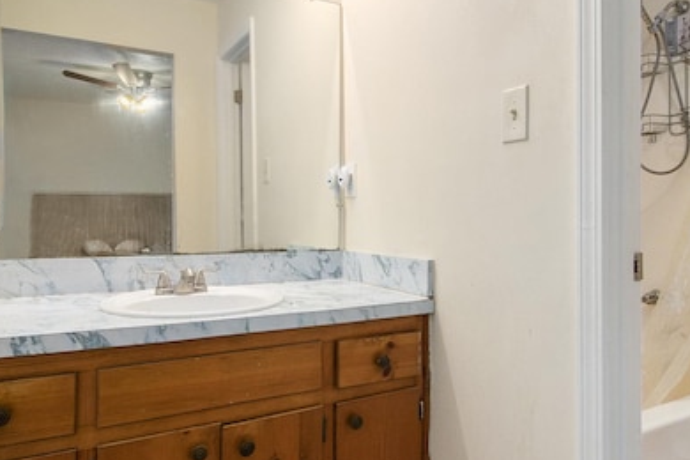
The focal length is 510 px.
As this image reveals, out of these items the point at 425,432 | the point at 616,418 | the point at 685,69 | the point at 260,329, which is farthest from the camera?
the point at 685,69

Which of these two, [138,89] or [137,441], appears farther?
[138,89]

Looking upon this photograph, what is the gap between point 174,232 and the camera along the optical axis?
1.71 m

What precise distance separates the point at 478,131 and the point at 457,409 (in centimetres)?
75

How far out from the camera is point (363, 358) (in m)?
1.38

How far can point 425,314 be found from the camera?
1.48 m

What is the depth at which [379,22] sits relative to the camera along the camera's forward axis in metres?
1.73

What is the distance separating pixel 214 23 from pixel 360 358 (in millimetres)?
1223

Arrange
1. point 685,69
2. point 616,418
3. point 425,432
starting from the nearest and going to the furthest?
point 616,418, point 425,432, point 685,69

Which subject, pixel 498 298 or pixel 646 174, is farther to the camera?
pixel 646 174

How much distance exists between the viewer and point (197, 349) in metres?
1.18

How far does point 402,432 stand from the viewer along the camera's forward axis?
1442 mm

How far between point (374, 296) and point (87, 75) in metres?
1.09

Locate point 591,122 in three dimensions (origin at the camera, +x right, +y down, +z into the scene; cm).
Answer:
(50, -22, 101)

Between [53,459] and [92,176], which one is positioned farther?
[92,176]

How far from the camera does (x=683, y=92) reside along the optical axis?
2.22 metres

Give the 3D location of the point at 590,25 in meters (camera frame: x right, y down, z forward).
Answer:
(0.50, -0.41, 1.01)

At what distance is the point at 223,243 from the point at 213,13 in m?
0.78

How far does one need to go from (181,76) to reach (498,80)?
1.06m

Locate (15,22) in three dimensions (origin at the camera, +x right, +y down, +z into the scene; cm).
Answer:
(-93, -59, 152)

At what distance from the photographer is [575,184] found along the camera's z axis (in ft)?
3.42

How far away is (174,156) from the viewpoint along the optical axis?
1.72 m

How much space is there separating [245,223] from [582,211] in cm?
115
